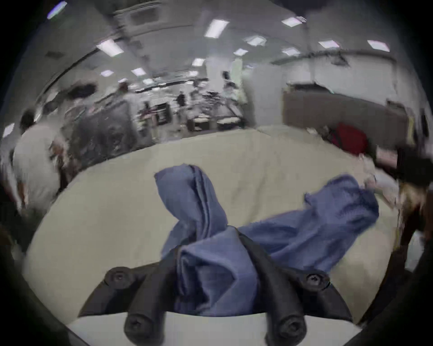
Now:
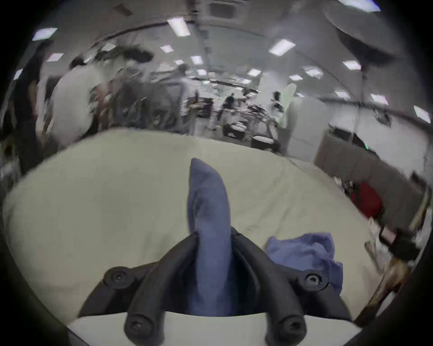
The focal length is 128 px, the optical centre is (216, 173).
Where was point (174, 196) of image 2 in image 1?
[140, 214]
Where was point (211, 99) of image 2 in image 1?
[166, 103]
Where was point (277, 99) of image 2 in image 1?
[227, 78]
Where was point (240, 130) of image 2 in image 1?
[203, 121]
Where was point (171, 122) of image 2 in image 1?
[131, 141]
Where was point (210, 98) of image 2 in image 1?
[165, 102]
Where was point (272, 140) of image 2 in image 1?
[237, 118]
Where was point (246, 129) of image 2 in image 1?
[209, 117]
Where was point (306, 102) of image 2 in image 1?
[257, 71]
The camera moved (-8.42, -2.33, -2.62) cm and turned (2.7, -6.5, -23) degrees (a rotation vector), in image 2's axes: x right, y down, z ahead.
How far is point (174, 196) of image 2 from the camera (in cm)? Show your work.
Same point in image 1: (140, 214)
Lens distortion: too large to triangulate
Depth ~ 34.3 cm
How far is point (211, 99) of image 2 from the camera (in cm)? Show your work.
Same point in image 1: (166, 103)
Lens distortion: too large to triangulate
Depth ~ 661.6 cm
